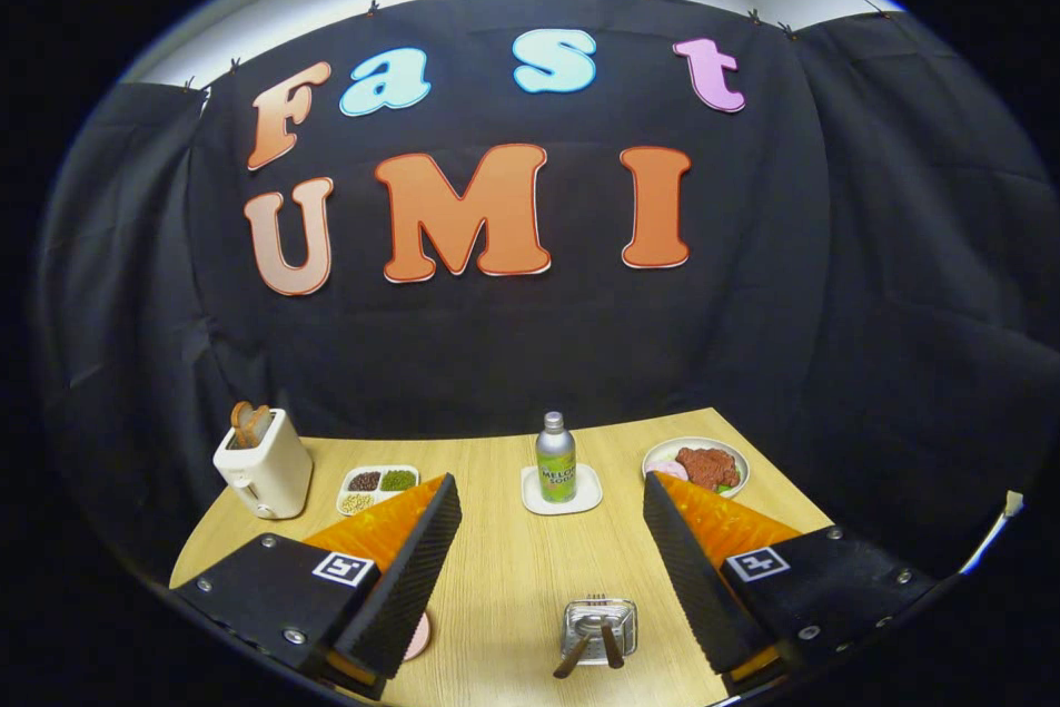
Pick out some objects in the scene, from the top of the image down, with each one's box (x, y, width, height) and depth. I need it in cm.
- orange letter: [376, 144, 175, 139]; 69.9 cm
- orange letter: [620, 147, 71, 121]; 76.7 cm
- orange letter: [244, 178, 89, 118]; 65.0 cm
- white toaster: [214, 409, 100, 111]; 42.7 cm
- green aluminum bottle: [536, 411, 40, 92]; 50.5 cm
- red meat: [676, 448, 64, 44]; 55.9 cm

